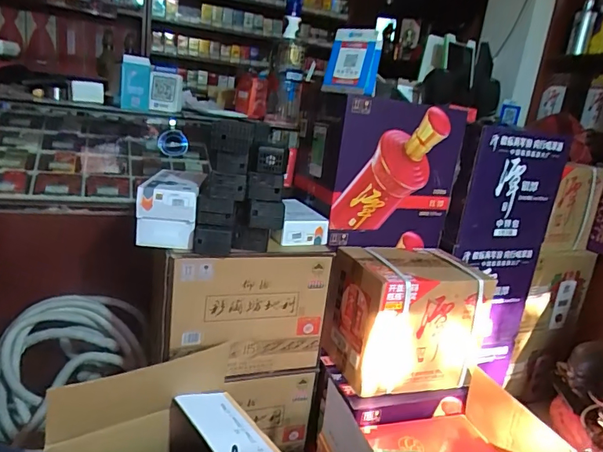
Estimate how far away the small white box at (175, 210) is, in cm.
100.8
